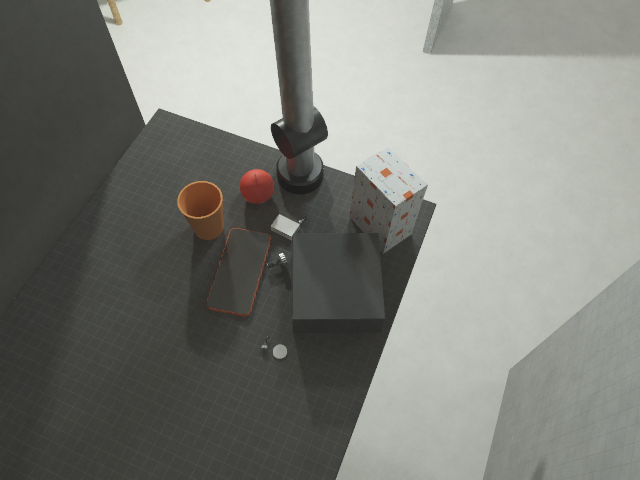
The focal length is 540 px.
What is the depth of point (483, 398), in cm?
148.7
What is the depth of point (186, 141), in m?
1.06
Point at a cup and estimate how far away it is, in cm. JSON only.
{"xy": [201, 205], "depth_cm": 95.2}
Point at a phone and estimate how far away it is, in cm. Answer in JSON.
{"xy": [239, 272], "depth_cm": 91.8}
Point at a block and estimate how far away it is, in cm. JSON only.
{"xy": [285, 227], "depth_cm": 95.6}
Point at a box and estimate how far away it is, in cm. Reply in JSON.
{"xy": [386, 198], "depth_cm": 82.5}
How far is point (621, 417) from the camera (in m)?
0.79
